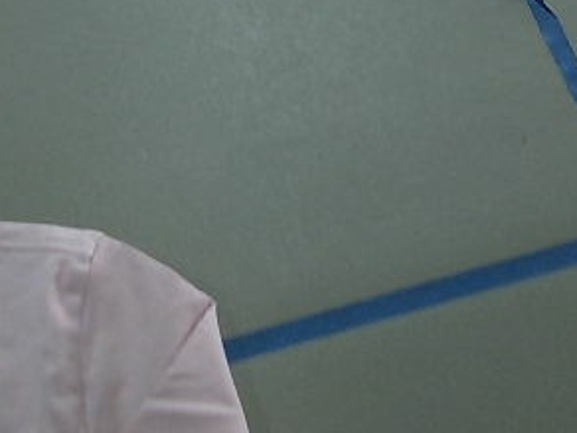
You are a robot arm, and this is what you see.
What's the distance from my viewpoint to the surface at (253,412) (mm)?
around 356 millimetres
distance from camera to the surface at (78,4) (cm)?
around 41.3 centimetres
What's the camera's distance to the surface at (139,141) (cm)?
around 39.1 centimetres
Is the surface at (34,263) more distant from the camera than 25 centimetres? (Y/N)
Y
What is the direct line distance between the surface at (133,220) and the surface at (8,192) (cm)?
around 5.5 centimetres
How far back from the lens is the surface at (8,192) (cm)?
around 38.0 centimetres
